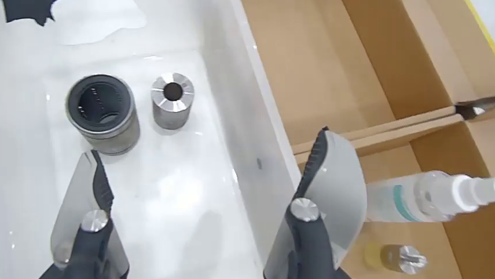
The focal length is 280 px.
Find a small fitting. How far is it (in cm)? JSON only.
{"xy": [399, 258], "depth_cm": 23.8}
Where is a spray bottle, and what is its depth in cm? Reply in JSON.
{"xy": [434, 197], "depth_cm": 19.4}
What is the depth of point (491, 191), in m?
0.162
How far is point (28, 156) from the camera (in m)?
0.244
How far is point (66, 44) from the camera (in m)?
0.251
